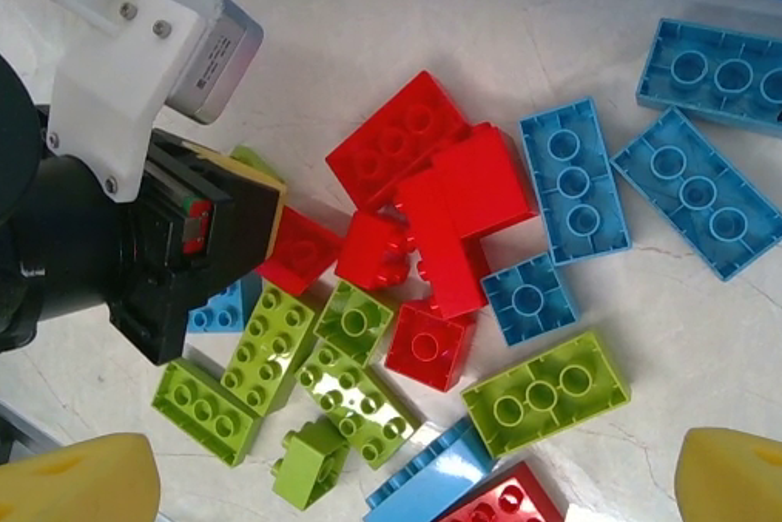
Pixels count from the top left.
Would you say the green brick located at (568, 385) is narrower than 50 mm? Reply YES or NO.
YES
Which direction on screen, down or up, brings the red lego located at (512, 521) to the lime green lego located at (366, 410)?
up
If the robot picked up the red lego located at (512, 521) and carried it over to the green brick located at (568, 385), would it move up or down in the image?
up
